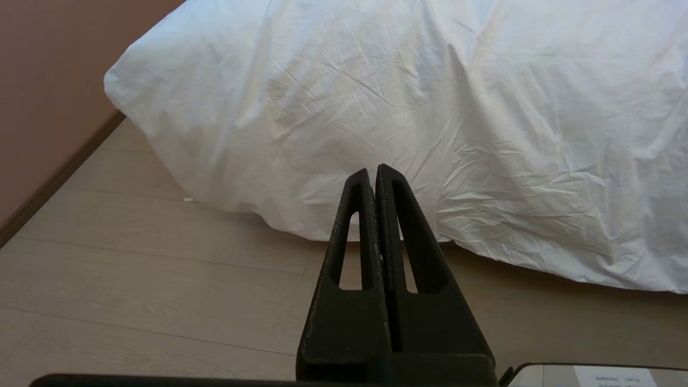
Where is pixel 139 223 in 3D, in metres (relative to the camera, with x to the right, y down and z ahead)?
(-0.598, 0.087, 1.070)

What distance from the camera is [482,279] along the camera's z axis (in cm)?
89.0

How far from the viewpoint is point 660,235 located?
0.576m

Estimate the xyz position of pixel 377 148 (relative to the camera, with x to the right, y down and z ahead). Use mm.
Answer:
(55, -74, 602)

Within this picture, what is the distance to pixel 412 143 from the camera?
59.0 centimetres

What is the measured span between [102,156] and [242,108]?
3.087ft

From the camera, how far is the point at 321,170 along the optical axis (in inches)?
25.98

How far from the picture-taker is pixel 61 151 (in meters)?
1.186

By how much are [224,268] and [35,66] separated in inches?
33.09

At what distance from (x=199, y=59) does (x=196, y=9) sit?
0.097m

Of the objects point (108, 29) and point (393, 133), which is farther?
point (108, 29)

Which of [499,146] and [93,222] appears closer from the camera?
[499,146]

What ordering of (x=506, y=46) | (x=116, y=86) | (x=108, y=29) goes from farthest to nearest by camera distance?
(x=108, y=29), (x=116, y=86), (x=506, y=46)

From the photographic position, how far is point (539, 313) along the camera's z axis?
2.709ft

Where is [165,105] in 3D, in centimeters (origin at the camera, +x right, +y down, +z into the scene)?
(-32.3, -16.1, 66.4)

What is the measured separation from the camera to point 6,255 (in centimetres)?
100.7

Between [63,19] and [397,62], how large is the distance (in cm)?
118.7

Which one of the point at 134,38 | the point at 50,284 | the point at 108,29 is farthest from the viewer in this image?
the point at 134,38

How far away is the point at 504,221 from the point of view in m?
0.632

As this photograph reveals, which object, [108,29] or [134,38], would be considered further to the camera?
[134,38]

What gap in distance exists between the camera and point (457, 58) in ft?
1.725

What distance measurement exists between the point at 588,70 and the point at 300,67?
41.5 centimetres

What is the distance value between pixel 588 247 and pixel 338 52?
19.79 inches
